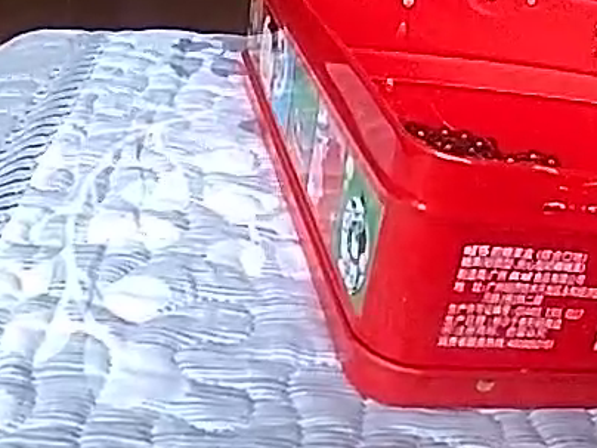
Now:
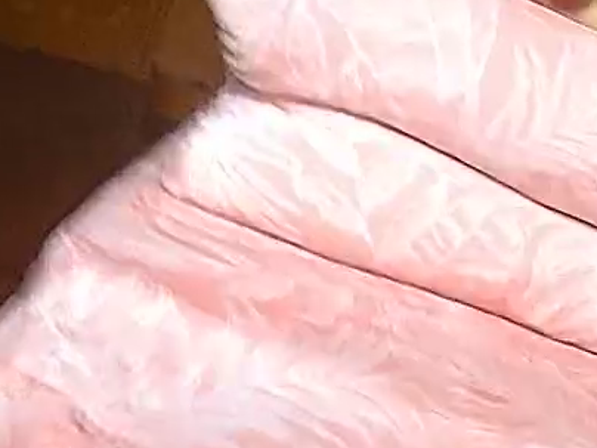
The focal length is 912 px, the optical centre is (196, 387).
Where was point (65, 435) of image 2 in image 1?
hidden
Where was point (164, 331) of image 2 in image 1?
hidden
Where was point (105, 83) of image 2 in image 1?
out of view
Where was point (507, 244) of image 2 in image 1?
out of view
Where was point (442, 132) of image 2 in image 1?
out of view
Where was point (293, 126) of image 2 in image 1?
out of view
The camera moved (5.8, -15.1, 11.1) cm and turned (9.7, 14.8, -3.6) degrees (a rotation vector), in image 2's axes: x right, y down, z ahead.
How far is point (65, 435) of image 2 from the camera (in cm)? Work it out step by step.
In image 1: hidden, so can't triangulate
Estimated depth ≈ 73.9 cm
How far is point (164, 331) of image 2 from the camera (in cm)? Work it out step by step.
In image 1: hidden, so can't triangulate
Estimated depth ≈ 73.0 cm
